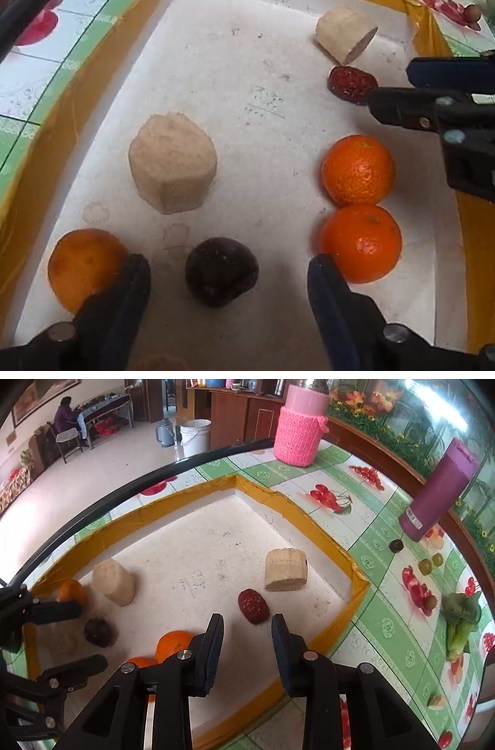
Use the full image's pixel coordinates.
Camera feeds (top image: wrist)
1. What's nearer the camera in this picture, the white mat at (233, 44) or the dark fruit at (221, 272)?
dark fruit
2. Judging by the image, how wide do you think the dark fruit at (221, 272) is, in cm? Roughly is fine.
3
